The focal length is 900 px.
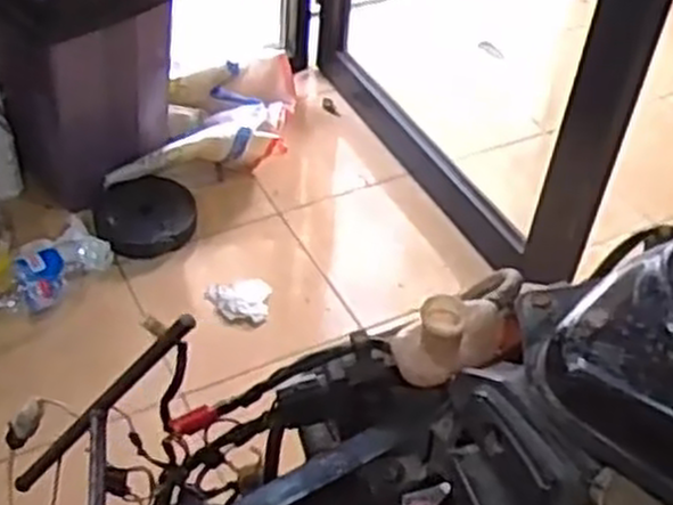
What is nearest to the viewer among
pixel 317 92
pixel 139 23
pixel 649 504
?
pixel 649 504

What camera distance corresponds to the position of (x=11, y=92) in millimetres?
1591

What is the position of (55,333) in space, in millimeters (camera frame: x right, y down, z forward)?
(-459, 131, 1445)

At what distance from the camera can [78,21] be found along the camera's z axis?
4.376ft

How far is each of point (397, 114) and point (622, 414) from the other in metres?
1.360

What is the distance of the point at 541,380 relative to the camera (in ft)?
1.652

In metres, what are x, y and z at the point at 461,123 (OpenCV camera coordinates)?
(0.266, -0.277, 1.932)

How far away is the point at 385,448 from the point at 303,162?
1566mm

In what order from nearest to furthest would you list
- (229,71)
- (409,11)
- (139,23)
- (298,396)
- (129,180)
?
1. (298,396)
2. (139,23)
3. (129,180)
4. (229,71)
5. (409,11)

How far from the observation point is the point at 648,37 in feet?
3.765

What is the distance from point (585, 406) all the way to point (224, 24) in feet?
6.309

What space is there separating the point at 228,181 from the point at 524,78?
75.3cm

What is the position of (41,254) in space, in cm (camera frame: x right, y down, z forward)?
(-47.4, 0.4, 141.6)

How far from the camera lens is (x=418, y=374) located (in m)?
0.545

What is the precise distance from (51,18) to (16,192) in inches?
17.31

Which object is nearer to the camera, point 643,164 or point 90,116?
point 90,116

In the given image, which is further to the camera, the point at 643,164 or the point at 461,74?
the point at 461,74

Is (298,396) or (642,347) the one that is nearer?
(642,347)

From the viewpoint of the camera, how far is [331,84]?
6.484 ft

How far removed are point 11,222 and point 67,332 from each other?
0.773 feet

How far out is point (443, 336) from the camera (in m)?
0.521

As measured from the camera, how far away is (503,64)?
2085 mm

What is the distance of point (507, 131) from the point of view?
1.916 metres
